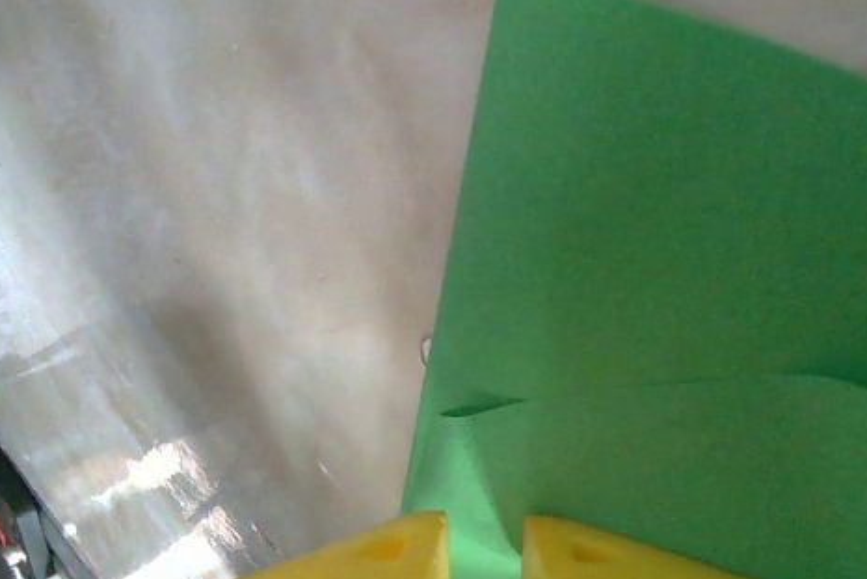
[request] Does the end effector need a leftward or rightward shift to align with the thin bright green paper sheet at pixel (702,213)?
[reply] Right.
